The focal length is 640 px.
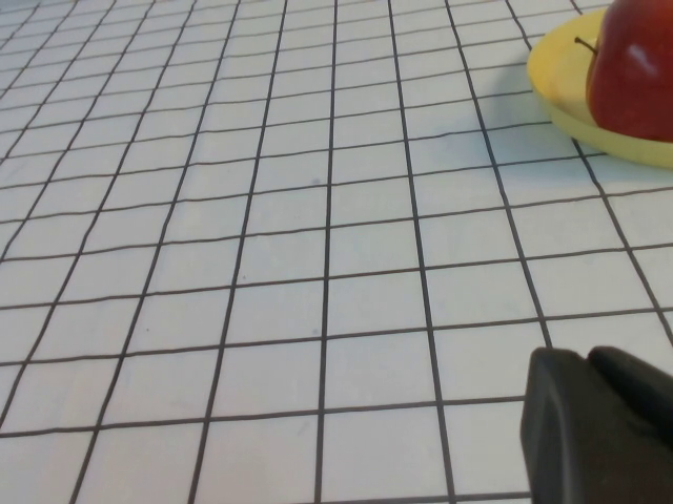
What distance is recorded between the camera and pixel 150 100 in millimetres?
501

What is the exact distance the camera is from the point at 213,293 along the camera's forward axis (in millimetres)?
329

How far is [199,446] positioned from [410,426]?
87mm

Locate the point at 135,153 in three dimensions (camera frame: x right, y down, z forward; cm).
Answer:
(-13.7, -7.8, 44.4)

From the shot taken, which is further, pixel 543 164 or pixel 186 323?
pixel 543 164

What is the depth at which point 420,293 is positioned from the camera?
307mm

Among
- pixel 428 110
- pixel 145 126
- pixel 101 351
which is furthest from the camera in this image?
pixel 145 126

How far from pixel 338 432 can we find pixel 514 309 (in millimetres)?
99

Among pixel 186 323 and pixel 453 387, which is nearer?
pixel 453 387

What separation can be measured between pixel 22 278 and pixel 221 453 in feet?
0.581

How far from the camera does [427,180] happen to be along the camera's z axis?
0.373 m

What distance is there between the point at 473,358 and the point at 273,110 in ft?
0.855

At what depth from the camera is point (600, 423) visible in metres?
0.083

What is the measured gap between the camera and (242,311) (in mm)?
316

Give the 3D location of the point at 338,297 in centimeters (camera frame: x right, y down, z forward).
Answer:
(0.3, 1.5, 31.3)

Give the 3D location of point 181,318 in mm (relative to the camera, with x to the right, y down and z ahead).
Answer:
(-76, 26, 319)

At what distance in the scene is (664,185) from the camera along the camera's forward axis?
33.8cm

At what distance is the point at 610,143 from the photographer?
34.7 cm

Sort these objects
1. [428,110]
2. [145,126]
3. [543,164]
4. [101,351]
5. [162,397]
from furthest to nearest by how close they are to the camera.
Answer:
[145,126]
[428,110]
[543,164]
[101,351]
[162,397]

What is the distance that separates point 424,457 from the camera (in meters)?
0.245

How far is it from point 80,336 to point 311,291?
0.384ft

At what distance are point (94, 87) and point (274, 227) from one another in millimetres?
268

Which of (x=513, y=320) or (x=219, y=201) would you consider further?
(x=219, y=201)
